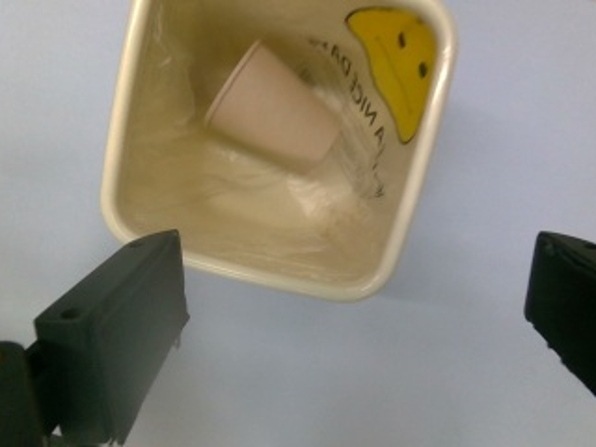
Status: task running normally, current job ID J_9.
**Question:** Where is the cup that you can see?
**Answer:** The cup is inside the cream-coloured bin.

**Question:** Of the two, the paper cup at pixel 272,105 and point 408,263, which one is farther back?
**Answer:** Point 408,263

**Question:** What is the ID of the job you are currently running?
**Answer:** J_9

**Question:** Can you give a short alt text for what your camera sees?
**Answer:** A robot gripper's view down into a plastic-lined bin with a discarded cup and a yellow smiley face print.

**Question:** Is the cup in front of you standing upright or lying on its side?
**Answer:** Lying on its side

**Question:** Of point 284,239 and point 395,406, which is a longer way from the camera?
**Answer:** Point 395,406

